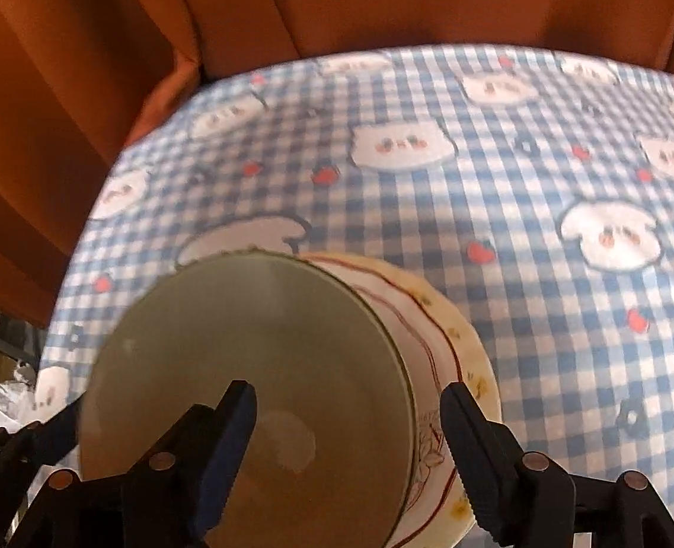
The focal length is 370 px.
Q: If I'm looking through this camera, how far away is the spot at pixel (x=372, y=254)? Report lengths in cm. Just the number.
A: 27.4
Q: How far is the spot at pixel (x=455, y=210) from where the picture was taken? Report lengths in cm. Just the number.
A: 28.2
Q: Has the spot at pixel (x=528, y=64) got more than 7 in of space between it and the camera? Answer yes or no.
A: Yes
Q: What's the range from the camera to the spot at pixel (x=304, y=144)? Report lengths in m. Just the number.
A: 0.355
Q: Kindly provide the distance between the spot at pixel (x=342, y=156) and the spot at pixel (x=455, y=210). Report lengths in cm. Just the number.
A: 12.1
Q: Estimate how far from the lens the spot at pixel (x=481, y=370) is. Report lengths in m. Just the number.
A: 0.178
